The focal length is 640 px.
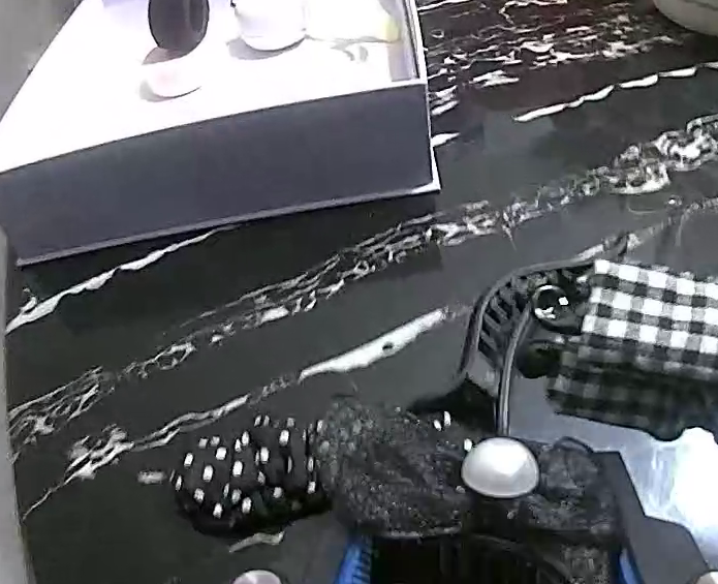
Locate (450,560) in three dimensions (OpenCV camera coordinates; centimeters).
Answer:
(1.3, 4.1, 9.0)

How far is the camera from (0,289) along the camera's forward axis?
28.40 inches

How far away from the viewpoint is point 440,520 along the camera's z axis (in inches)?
3.48

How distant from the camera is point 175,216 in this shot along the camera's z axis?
0.943 ft

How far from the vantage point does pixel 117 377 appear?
25.0 cm

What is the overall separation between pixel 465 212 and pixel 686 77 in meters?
0.174

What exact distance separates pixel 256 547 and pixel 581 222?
0.185m

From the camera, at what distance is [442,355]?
0.758ft

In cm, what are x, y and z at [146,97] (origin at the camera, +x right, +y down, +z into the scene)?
(-14.0, -12.1, 37.8)

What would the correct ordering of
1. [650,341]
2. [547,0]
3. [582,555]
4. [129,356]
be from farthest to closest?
[547,0] → [129,356] → [650,341] → [582,555]

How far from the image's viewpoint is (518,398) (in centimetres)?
21.4

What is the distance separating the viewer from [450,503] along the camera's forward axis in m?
0.089

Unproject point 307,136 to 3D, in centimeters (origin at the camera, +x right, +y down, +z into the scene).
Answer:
(-2.3, -6.4, 26.0)

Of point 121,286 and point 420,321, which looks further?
point 121,286

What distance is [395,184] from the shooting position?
0.927ft

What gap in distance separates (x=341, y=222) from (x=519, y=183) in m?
0.083

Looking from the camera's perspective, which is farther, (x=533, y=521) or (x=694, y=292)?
(x=694, y=292)

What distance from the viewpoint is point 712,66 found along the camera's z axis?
325 mm

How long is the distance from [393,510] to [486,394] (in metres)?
0.111

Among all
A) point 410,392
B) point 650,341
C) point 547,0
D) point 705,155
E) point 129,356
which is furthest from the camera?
point 547,0

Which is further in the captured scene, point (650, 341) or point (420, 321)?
point (420, 321)

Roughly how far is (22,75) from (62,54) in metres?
0.277

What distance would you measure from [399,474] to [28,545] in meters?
0.192
